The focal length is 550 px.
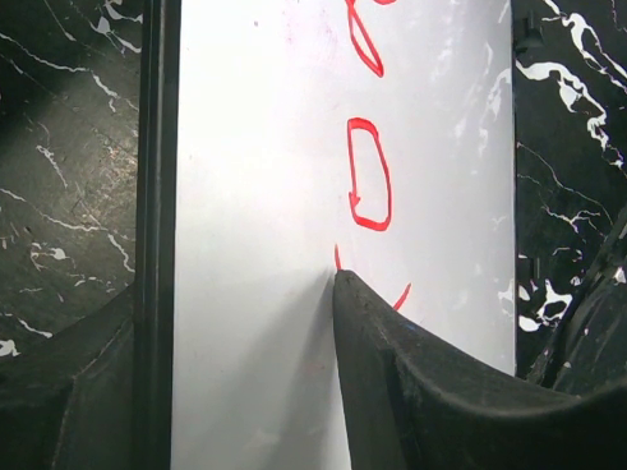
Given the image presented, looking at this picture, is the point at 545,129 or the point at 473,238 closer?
the point at 473,238

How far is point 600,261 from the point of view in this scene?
0.393 m

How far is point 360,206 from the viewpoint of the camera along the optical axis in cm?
16.3

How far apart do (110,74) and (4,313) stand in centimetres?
14.2

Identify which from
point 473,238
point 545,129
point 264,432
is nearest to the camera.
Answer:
point 264,432

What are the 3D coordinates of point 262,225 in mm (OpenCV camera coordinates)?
(-12, -2, 123)

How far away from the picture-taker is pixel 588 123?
39.3 centimetres

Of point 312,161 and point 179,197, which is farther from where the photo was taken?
point 312,161

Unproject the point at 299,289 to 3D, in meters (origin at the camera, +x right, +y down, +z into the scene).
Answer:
(-0.004, 0.013, 0.134)

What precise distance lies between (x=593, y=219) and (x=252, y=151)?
0.339 metres

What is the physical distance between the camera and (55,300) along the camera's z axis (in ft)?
0.939

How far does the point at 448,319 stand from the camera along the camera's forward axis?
23.5cm

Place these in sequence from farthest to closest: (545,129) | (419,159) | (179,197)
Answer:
(545,129)
(419,159)
(179,197)

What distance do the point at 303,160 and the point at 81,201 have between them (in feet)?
0.652

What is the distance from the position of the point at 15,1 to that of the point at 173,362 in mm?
272

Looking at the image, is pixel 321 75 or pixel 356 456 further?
pixel 321 75

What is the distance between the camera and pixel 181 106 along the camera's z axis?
10.1 centimetres

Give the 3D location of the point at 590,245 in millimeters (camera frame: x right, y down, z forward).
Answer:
(186, 7, 391)

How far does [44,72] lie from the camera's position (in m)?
0.286

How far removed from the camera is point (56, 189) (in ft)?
0.943

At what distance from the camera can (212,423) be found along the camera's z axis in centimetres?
10.7

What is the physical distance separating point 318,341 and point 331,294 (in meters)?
0.013

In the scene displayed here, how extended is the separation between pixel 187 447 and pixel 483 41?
253mm
